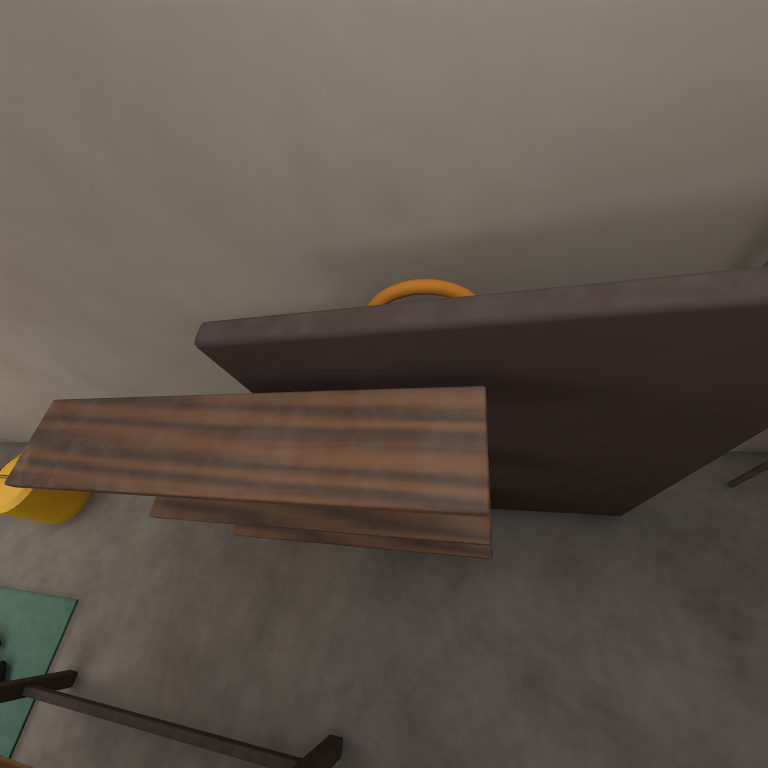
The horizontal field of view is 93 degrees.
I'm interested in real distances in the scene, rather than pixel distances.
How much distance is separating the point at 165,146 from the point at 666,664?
179.7 centimetres

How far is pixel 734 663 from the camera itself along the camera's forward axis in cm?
107.2

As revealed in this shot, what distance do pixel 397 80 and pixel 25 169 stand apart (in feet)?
2.101

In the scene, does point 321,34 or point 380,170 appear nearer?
point 321,34

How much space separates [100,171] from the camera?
598 mm

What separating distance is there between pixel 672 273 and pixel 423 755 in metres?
1.519

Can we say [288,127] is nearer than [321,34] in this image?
No

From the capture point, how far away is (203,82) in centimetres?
47.1

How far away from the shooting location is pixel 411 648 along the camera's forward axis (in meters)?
1.292

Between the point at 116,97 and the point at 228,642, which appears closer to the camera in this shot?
the point at 116,97

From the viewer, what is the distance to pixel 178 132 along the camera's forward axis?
53.0 centimetres

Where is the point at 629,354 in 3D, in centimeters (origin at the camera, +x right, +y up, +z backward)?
(31.7, 3.8, -46.8)

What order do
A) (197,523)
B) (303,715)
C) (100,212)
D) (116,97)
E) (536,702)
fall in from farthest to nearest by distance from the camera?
(197,523)
(303,715)
(536,702)
(100,212)
(116,97)

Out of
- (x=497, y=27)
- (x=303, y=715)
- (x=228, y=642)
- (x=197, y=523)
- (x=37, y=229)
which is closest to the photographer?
(x=497, y=27)

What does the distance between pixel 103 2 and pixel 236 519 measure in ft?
2.979

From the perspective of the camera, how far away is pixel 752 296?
1.218 feet

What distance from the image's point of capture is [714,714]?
40.72 inches

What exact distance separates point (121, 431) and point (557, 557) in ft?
4.577

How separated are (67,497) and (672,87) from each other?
2.655 metres

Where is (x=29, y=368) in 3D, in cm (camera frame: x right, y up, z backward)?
(-129.6, 5.7, -132.3)

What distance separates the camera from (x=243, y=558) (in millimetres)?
1609

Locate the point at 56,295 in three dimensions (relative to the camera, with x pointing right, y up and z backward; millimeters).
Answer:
(-826, 223, -912)

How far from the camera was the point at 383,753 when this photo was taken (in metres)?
1.176
